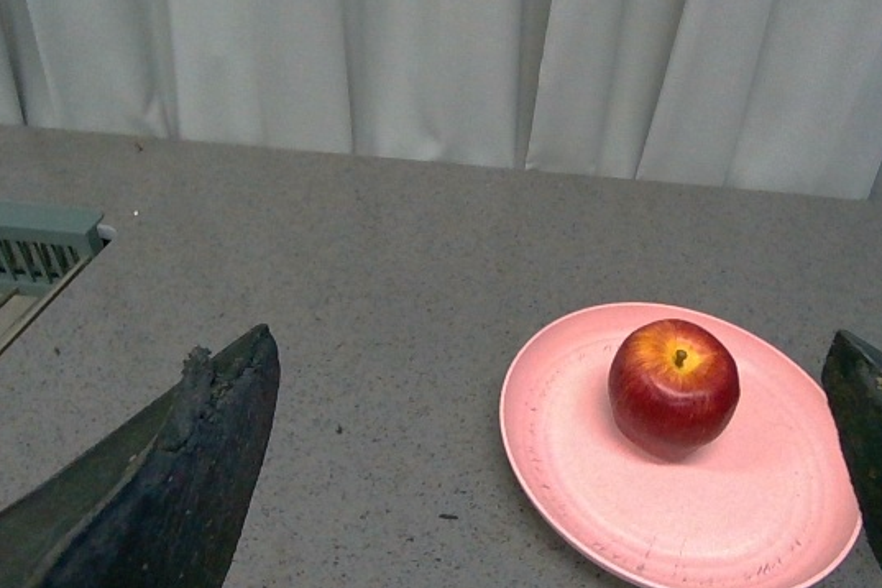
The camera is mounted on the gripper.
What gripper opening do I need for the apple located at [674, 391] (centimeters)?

roughly 7.7 cm

